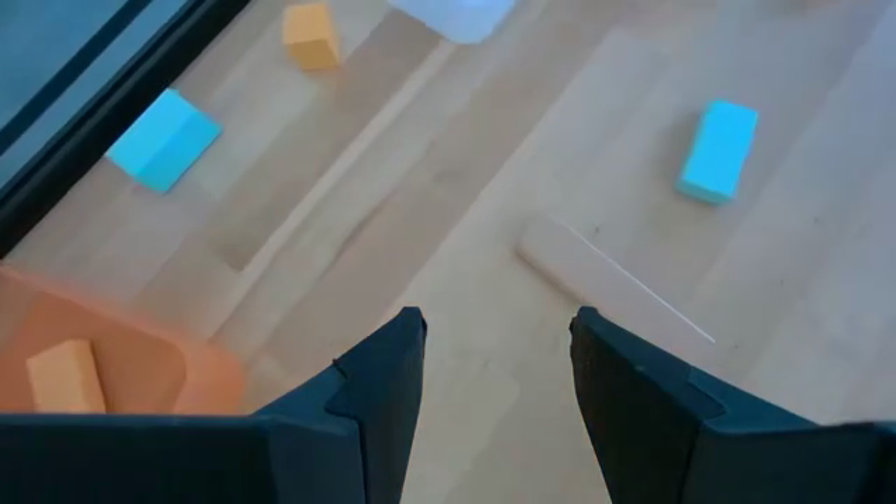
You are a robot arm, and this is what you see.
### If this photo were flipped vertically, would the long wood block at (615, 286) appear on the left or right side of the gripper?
Right.

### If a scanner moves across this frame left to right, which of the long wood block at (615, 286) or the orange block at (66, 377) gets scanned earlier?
The orange block.

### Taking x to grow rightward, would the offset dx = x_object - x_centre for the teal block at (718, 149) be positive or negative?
Positive.

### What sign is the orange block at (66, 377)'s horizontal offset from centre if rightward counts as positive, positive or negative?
Negative.

